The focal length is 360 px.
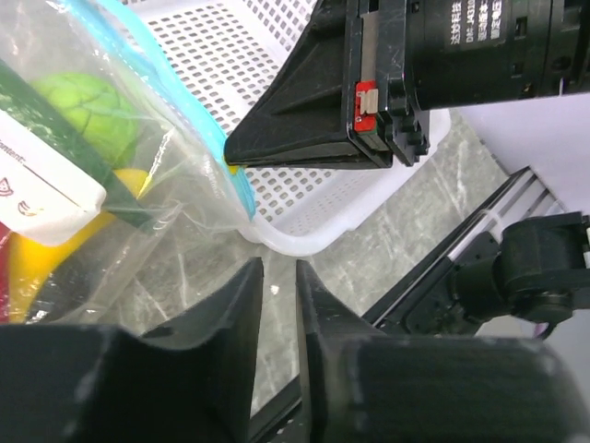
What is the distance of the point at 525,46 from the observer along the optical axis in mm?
128

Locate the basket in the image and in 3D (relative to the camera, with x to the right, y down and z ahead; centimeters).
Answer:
(241, 74), at (-5.9, -17.1, 41.1)

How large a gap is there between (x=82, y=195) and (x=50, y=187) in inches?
0.53

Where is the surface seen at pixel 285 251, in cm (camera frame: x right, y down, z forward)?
(-0.5, 1.8, 23.7)

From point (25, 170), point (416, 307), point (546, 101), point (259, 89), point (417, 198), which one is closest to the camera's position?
point (25, 170)

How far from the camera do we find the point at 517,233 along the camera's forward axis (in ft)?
1.071

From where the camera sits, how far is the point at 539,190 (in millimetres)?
565

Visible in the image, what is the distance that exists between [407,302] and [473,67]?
0.289 metres

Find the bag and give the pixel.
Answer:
(139, 212)

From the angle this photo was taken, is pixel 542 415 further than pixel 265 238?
No

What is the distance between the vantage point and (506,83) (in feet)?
0.459

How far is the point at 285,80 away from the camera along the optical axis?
0.180 metres

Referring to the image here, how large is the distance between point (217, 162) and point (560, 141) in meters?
0.557

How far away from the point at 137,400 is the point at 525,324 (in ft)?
1.690

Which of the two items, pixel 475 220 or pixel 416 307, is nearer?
pixel 416 307

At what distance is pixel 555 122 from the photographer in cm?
52.5

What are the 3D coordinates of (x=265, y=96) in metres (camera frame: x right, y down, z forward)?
(-0.014, -0.065, 0.183)

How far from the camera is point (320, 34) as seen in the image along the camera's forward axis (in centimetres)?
16.8

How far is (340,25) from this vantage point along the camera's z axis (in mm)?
161
